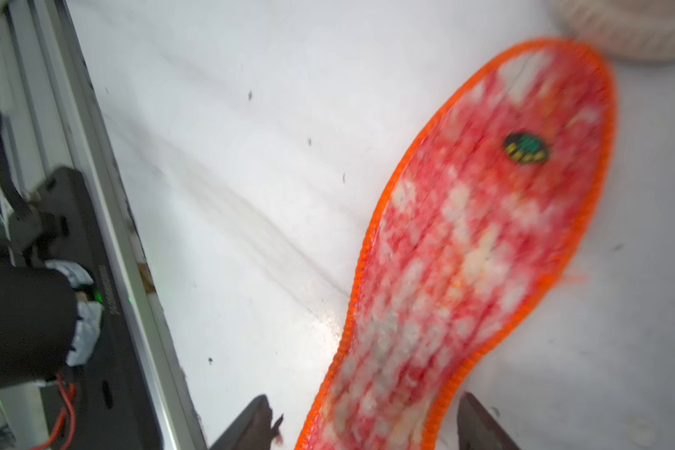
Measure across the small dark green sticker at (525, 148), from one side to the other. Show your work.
Real size ≈ 1.2 cm
Edges: (525, 132), (525, 163)
Size in pixels = 163 - 132 = 31 px
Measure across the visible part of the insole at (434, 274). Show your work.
Real size ≈ 7.0 cm
Edges: (366, 235), (518, 322)
Size in pixels = sqrt((518 - 366)^2 + (322 - 235)^2) = 175 px
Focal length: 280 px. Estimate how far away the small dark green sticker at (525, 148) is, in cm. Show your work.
Distance = focal length * real size / size in pixels = 280 * 1.2 / 31 = 10.8 cm
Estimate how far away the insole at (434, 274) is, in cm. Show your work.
Distance = focal length * real size / size in pixels = 280 * 7.0 / 175 = 11.2 cm
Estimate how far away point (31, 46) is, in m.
0.23
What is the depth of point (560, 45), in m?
0.11
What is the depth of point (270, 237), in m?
0.15
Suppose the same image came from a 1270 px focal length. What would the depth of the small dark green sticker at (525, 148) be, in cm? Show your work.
Distance = focal length * real size / size in pixels = 1270 * 1.2 / 31 = 49.2 cm
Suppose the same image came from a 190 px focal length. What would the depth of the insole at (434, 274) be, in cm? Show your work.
Distance = focal length * real size / size in pixels = 190 * 7.0 / 175 = 7.6 cm
